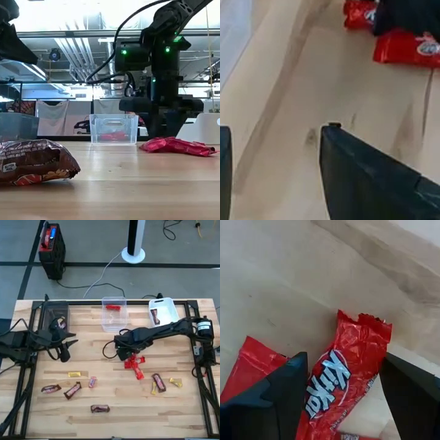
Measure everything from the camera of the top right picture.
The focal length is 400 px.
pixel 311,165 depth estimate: 13 in.
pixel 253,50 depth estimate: 15 in.
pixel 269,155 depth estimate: 13 in.
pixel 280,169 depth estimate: 12 in.
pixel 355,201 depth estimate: 3 in.
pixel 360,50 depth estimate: 16 in.
